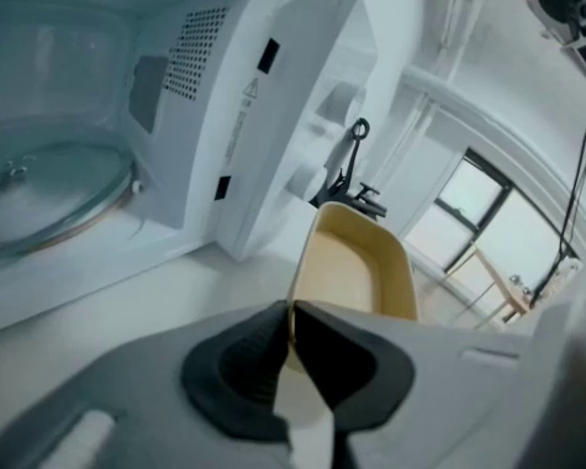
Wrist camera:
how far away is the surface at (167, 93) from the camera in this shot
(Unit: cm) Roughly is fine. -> Around 12 cm
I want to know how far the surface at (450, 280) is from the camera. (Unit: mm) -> Around 2527 mm
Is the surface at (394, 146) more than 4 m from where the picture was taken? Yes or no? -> No
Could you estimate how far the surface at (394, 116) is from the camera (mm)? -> Around 2410 mm
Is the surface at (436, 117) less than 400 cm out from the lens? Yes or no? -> Yes
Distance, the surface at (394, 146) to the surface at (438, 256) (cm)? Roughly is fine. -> Around 197 cm
